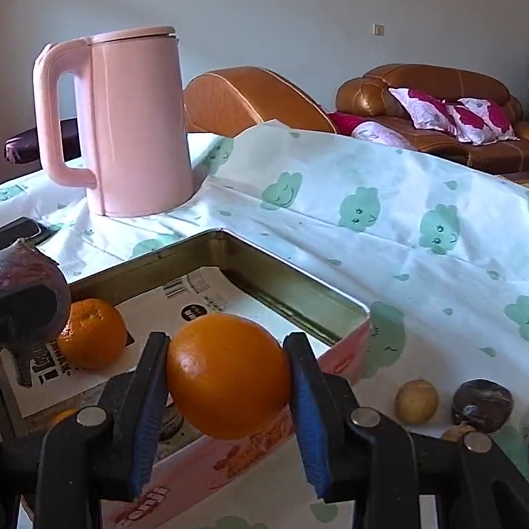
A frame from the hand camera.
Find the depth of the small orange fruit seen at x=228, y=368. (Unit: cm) about 10.0 cm
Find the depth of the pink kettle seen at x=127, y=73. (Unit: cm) about 37.3 cm
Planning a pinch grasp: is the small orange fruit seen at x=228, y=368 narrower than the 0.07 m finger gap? yes
